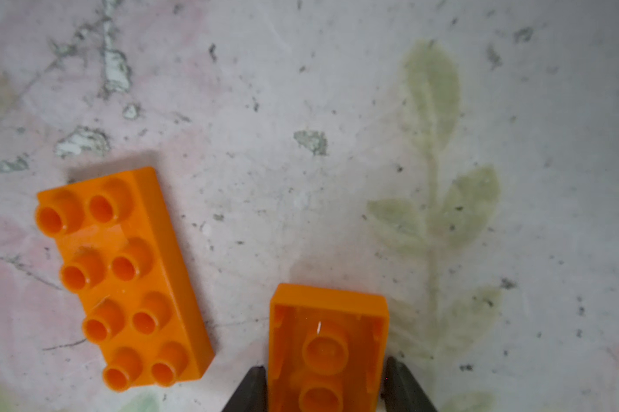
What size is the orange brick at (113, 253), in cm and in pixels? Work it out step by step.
Physical size: about 5.9 cm
Opposite edges: (90, 180), (156, 383)
Size in the image = sqrt((156 - 90)^2 + (383 - 180)^2) = 213 px
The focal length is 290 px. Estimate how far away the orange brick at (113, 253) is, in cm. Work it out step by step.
Distance = focal length * physical size / size in the image = 290 * 5.9 / 213 = 8.0 cm
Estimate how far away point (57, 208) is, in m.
0.078
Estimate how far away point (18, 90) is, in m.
0.086
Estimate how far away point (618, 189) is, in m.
0.076
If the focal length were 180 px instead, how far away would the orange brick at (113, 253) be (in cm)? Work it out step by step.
Distance = focal length * physical size / size in the image = 180 * 5.9 / 213 = 5.0 cm
